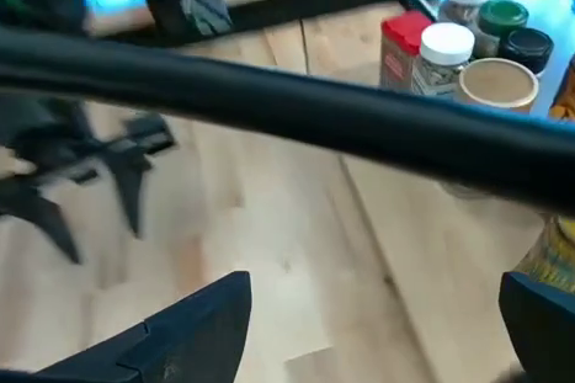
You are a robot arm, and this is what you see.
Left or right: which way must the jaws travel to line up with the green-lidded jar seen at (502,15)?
I'd say right.
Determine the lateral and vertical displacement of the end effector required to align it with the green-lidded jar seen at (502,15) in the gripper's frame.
Go 13.1cm to the right and 10.2cm up.
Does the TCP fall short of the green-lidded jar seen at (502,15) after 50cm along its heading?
nope
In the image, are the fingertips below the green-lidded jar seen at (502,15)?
Yep.
